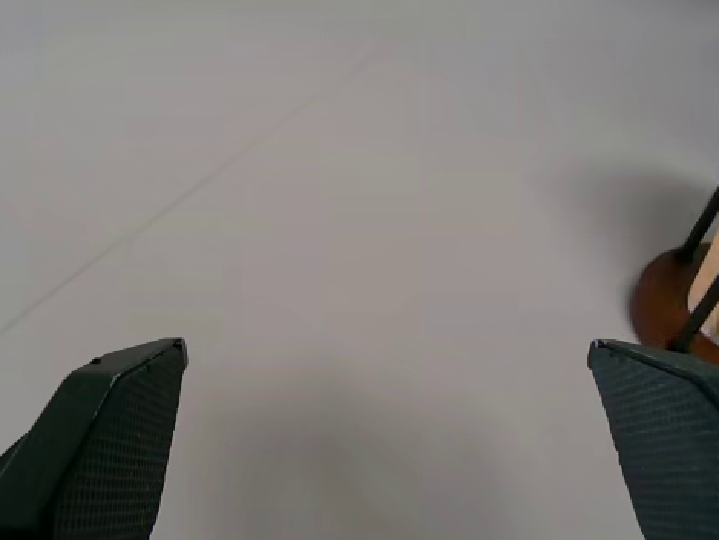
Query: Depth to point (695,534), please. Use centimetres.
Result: 7.5 centimetres.
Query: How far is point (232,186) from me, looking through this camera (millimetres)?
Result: 379 millimetres.
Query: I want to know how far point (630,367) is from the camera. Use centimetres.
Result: 9.3 centimetres.
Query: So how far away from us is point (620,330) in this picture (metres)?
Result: 0.299 metres.
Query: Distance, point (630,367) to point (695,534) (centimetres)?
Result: 2.6 centimetres.
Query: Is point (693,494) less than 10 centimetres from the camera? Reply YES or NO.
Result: YES.
